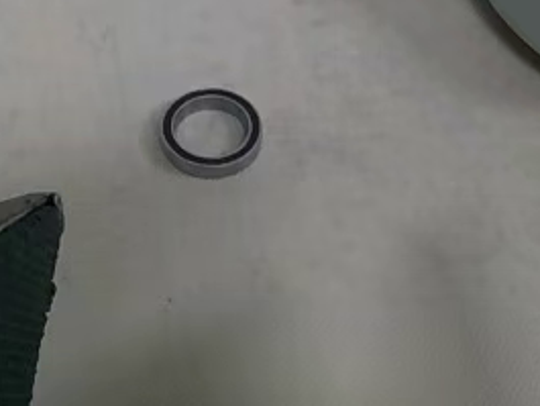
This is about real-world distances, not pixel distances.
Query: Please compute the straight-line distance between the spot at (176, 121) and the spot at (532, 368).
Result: 80 mm
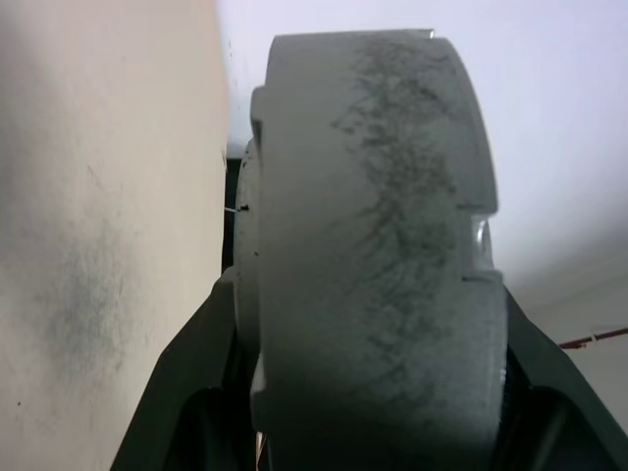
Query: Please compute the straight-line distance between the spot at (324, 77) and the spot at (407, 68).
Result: 14 mm
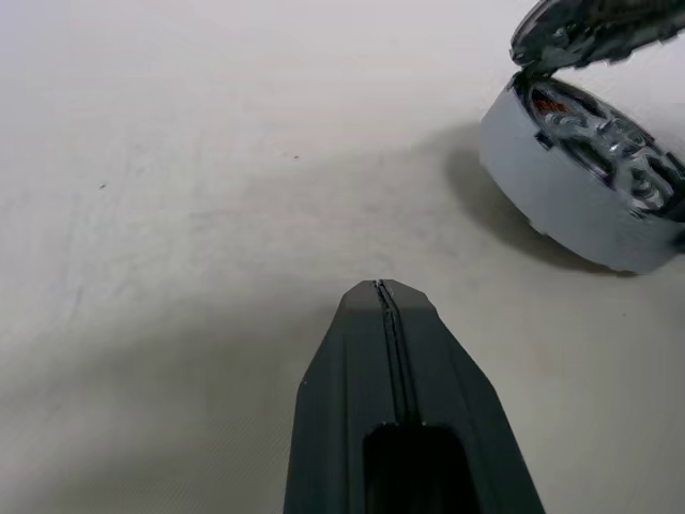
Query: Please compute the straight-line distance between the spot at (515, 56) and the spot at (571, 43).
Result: 19 mm
